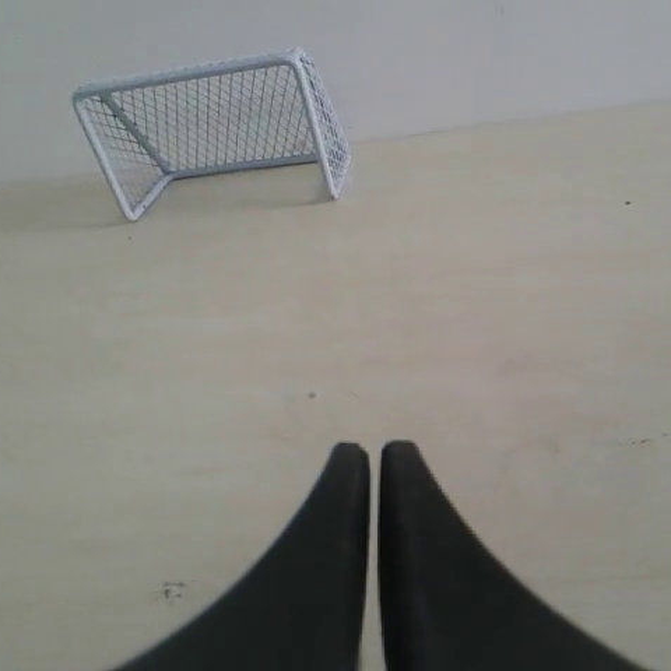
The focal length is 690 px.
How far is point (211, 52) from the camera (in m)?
0.66
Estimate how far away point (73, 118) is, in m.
0.72
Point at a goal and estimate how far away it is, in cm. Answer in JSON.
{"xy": [160, 129], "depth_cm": 68.8}
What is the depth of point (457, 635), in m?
0.06
